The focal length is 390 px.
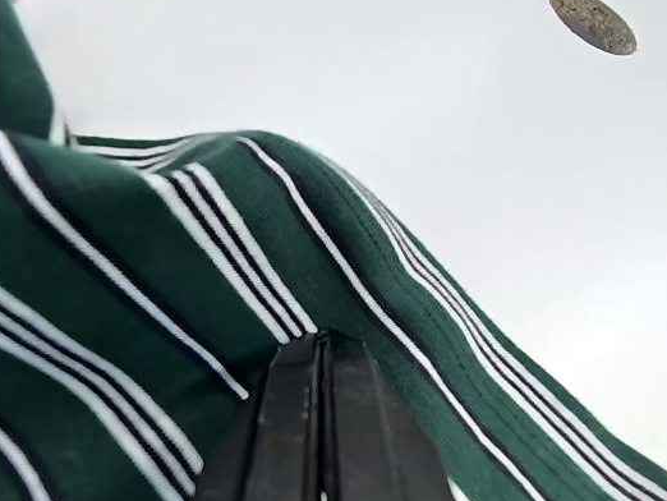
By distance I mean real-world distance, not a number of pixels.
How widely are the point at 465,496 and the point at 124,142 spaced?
13.2 centimetres

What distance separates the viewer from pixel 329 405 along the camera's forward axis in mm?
65

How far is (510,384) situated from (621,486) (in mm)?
41

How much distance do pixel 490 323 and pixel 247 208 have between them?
76 mm

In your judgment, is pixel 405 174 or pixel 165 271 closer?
pixel 165 271

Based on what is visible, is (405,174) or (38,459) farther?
(405,174)

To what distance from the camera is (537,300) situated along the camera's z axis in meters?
0.13

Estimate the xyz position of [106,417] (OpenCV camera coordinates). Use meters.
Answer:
(-0.055, 0.040, 0.090)

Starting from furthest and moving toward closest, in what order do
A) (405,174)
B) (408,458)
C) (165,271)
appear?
(405,174)
(165,271)
(408,458)

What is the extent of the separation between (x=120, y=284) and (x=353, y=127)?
4.03 inches

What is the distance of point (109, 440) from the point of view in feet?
0.29

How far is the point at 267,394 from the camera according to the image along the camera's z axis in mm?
68

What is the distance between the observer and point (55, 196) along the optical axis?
0.08 m

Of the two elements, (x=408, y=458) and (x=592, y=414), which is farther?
(x=592, y=414)

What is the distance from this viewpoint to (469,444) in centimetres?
9.5

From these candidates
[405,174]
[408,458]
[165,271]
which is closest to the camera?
[408,458]

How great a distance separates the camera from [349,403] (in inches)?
2.58

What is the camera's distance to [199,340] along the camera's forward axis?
0.09 metres

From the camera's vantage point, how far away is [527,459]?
0.10 meters

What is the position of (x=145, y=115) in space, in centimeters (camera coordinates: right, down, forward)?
(-6.0, -4.2, 13.0)

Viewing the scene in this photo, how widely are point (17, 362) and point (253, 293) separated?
57 millimetres

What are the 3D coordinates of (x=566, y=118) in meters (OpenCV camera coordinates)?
(0.112, -0.063, 0.194)

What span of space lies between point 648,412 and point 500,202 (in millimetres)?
85
